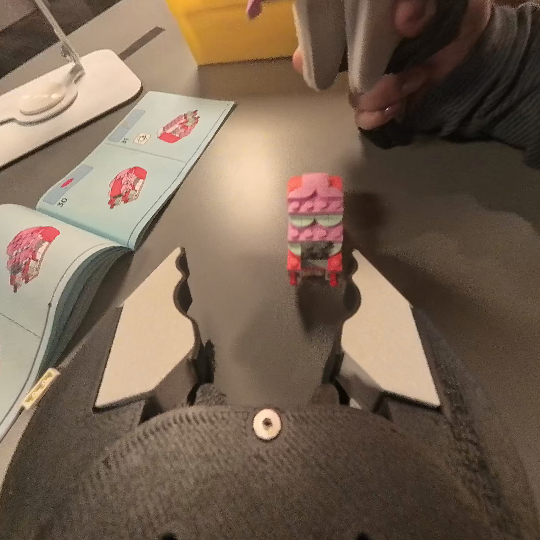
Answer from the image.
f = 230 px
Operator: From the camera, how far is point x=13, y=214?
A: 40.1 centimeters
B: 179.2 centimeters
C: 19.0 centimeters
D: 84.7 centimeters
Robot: C: 19.0 centimeters
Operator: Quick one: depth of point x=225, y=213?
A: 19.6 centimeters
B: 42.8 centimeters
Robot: A: 19.6 centimeters
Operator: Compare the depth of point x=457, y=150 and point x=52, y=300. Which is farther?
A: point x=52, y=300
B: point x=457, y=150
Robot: B: point x=457, y=150
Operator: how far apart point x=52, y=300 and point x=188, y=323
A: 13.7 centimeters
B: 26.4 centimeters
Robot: A: 13.7 centimeters
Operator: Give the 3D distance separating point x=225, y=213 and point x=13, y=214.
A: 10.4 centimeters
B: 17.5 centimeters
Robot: B: 17.5 centimeters
